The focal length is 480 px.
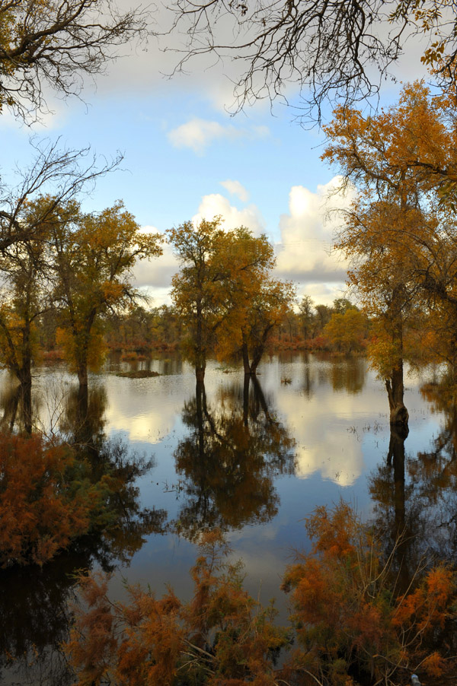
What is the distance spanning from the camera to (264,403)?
83.0 feet

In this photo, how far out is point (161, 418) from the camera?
21188 millimetres

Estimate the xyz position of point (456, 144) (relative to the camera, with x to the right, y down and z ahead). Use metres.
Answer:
(5.08, -4.42, 10.77)

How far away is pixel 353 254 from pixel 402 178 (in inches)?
151

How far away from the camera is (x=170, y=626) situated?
4.62 m

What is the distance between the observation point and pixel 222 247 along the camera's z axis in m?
32.2

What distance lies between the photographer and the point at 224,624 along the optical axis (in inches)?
231

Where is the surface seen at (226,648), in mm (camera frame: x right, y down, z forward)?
(-19, 3003, 4750)

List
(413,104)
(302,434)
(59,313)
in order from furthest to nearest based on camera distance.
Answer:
1. (59,313)
2. (302,434)
3. (413,104)

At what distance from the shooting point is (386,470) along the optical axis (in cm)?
1332

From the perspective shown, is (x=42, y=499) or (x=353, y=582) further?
(x=42, y=499)

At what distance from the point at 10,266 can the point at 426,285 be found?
281 inches

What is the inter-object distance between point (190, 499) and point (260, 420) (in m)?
9.49

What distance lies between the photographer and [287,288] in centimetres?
3781

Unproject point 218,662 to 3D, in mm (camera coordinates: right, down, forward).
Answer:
(-96, 3227, 4887)

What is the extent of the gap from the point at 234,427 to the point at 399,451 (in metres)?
6.71

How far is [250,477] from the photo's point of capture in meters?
12.9

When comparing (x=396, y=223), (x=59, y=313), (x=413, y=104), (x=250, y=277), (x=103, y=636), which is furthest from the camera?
(x=250, y=277)

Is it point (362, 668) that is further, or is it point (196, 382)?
point (196, 382)

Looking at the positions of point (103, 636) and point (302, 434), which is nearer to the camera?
point (103, 636)

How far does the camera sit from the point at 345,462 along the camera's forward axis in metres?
14.0

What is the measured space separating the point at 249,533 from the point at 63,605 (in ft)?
11.9

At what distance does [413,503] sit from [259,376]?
28754mm
